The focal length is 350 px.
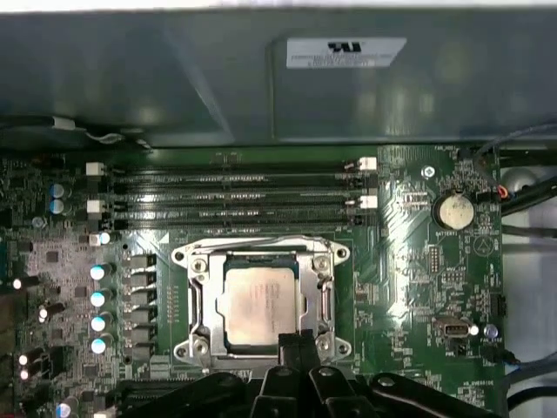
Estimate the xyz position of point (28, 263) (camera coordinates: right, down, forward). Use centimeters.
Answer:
(-14.5, 3.0, 19.9)

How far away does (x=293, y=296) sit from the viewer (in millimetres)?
193

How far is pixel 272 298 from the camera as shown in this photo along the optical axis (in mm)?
192

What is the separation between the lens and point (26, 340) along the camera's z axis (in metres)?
0.199

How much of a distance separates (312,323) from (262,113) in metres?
0.117

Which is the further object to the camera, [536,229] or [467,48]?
[536,229]

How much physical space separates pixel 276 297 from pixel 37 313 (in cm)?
13.9

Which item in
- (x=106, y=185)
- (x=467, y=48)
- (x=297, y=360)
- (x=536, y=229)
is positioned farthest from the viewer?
(x=536, y=229)

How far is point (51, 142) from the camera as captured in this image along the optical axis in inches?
7.17

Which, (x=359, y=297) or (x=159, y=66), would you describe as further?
(x=359, y=297)

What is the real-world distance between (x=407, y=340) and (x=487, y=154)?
12.0cm

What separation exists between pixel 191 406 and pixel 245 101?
102 mm

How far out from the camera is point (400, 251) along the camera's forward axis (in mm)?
202

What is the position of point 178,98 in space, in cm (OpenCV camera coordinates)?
(-3.6, -4.2, 12.7)

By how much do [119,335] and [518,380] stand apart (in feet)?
0.718

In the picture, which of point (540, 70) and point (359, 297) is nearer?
point (540, 70)

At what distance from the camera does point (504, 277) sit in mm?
217

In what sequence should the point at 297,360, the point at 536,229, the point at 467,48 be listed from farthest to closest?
the point at 536,229 > the point at 297,360 > the point at 467,48

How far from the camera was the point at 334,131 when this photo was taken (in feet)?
0.588

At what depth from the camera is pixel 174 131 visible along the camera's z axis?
0.570ft

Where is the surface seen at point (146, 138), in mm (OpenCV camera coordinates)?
(-72, -41, 191)

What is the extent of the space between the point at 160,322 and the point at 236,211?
78 millimetres

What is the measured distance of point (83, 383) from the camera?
7.83 inches
